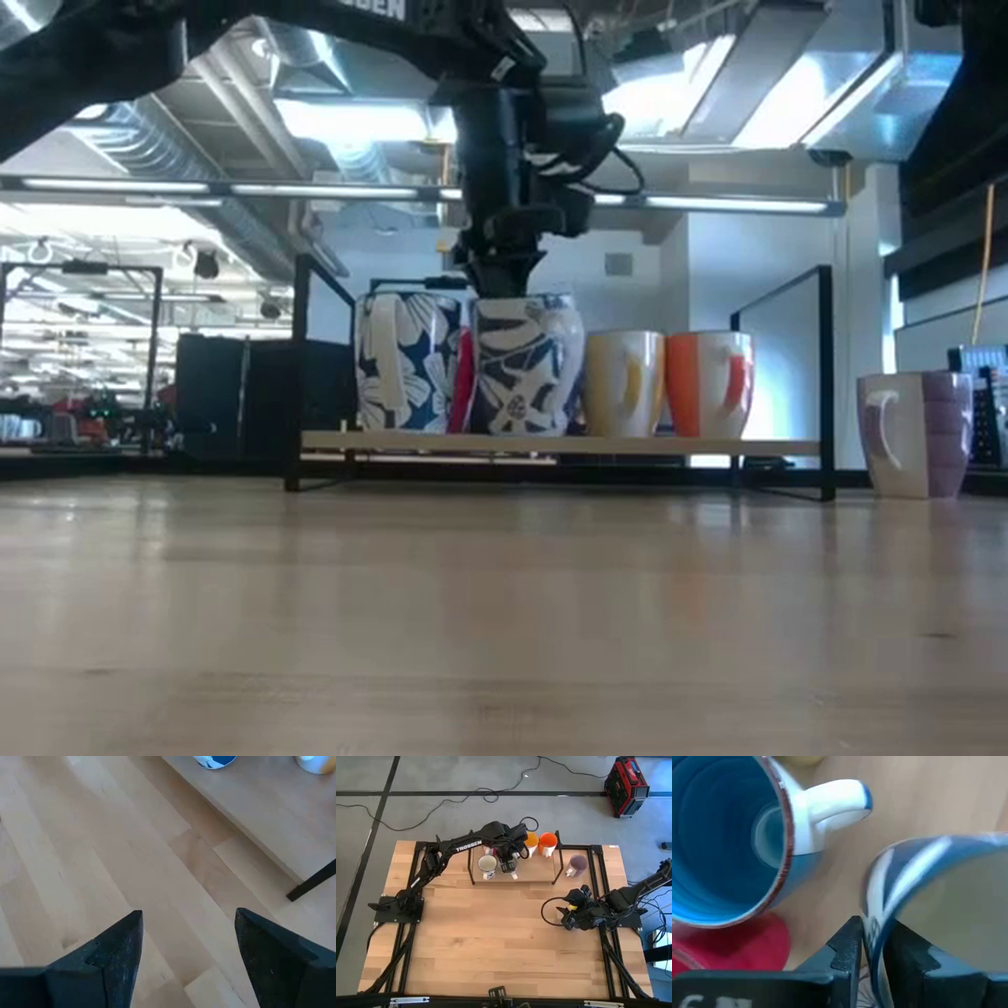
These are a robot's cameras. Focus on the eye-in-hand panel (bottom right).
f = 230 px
Along where the gripper points, the separation between its tips and the blue mug at <706, 833> is 4.3 cm.
To line the gripper up with the red mug at <706, 959>, it should move 8.1 cm to the left and 1.8 cm down.
Getting the TCP in line with the blue mug at <706, 833> takes 9.8 cm to the left and 3.8 cm up.
